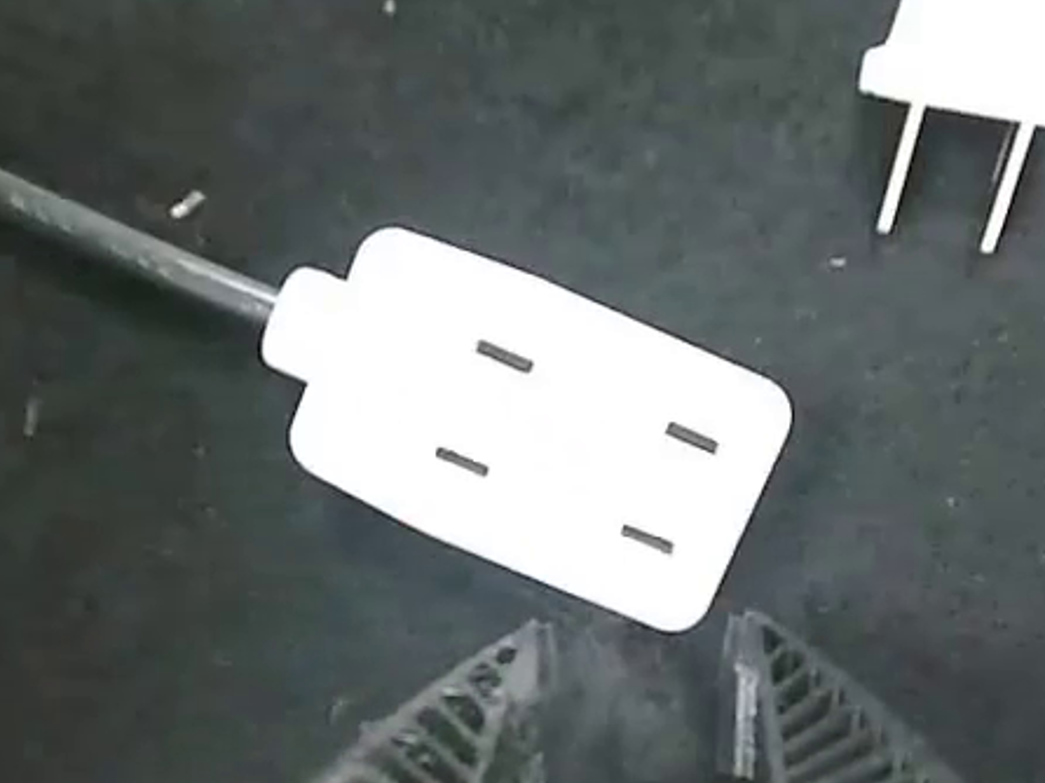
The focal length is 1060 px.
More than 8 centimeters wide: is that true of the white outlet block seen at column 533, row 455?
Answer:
no
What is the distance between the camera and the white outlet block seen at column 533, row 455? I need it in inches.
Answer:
4.7 inches
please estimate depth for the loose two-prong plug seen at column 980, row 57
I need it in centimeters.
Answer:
11.4 centimeters
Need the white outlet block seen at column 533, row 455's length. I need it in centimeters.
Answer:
5.9 centimeters
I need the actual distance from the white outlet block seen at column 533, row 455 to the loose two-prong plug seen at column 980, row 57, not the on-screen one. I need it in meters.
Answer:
0.064 meters
